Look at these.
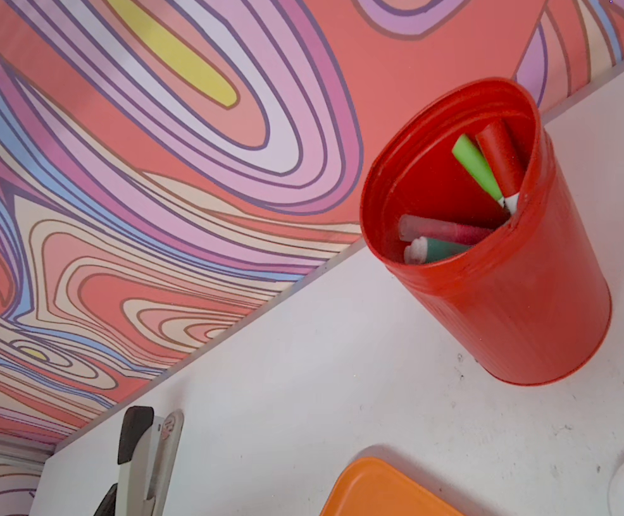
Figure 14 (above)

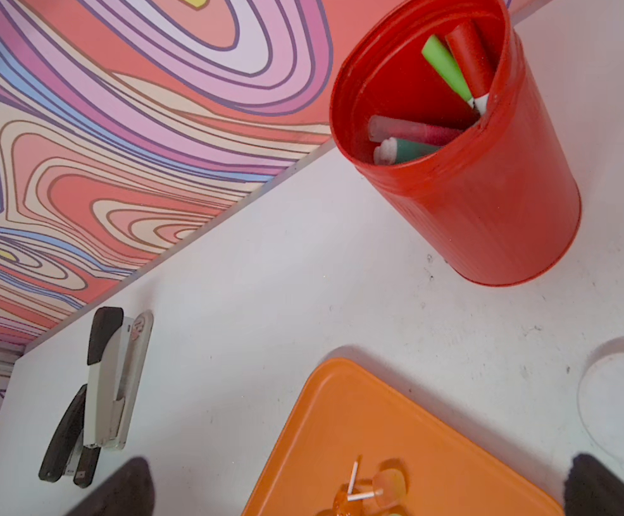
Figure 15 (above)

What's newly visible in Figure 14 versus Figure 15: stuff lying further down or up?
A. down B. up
B.
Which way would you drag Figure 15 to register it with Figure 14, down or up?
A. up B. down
B.
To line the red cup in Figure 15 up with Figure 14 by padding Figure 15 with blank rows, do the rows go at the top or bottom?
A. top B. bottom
A.
